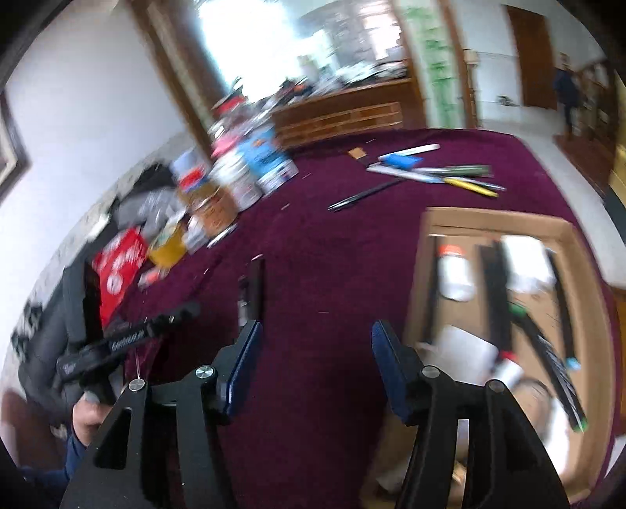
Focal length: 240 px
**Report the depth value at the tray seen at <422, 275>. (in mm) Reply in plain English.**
The camera is 204 mm from the tray seen at <422, 275>.

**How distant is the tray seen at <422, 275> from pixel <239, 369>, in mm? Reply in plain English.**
About 179 mm apart.

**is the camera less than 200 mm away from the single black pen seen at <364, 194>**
No

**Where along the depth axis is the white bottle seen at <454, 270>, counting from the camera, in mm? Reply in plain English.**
The white bottle seen at <454, 270> sits about 202 mm away.

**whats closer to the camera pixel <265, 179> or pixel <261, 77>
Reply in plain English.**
That's pixel <265, 179>.

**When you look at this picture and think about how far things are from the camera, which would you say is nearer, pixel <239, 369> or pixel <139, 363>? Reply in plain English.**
Pixel <239, 369> is the nearer one.

